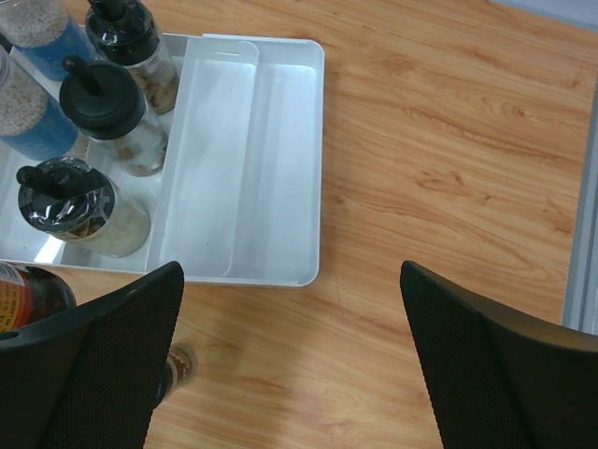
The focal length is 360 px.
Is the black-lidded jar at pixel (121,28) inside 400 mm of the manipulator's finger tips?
Yep
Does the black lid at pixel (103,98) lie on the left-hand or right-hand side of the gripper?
left
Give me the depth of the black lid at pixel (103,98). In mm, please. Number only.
291
